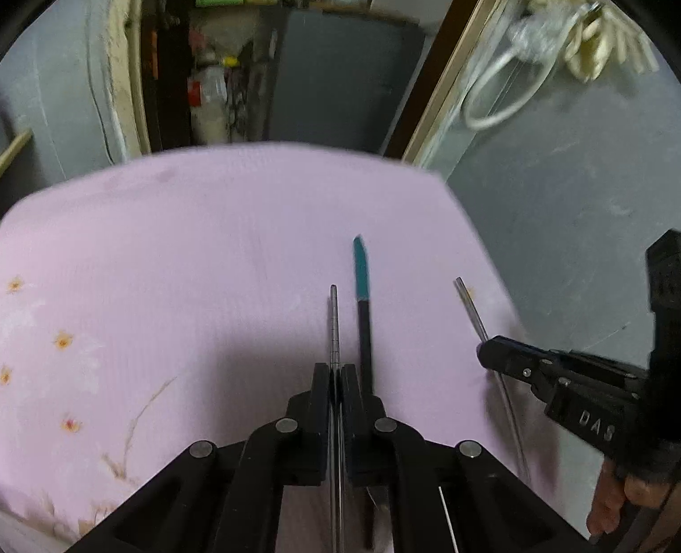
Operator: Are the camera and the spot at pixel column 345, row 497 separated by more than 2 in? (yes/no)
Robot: Yes.
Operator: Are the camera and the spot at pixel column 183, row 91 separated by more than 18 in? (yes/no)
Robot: Yes.
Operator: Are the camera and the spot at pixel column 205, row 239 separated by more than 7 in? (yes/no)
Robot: No.
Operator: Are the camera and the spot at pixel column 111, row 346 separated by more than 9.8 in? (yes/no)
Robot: No.
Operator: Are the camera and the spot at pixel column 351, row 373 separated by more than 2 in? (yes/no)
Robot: Yes.
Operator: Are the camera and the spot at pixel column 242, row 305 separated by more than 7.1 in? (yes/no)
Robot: No.
